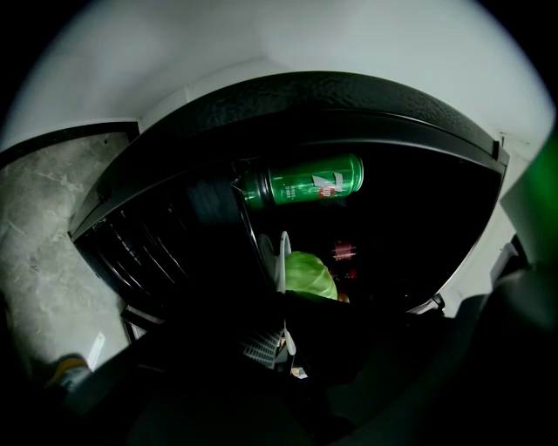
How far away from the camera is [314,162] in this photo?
0.405 feet

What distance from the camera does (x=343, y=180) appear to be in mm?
127

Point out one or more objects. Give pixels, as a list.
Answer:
- cabbage (309,273)
- fridge (305,95)

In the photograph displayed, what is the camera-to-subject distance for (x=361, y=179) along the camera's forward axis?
12.9 centimetres

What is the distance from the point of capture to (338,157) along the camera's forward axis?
0.12 meters

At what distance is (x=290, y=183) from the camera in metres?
0.13
